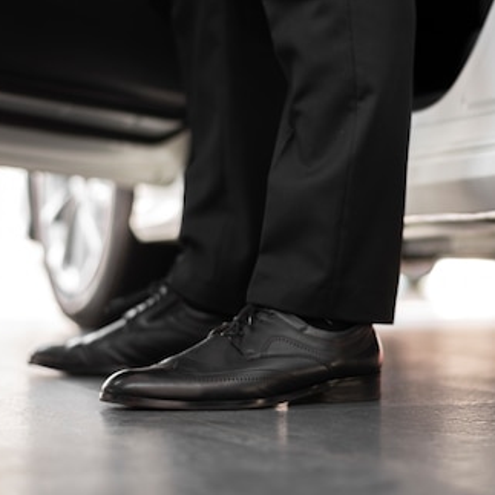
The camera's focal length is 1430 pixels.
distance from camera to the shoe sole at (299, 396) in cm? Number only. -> 140
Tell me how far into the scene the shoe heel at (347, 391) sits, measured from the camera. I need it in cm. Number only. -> 150
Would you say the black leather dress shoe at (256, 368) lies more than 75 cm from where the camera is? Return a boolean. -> True
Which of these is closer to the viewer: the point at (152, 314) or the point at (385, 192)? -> point at (385, 192)
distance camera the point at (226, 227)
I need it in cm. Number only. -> 155
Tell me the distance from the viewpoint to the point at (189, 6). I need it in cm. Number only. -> 156
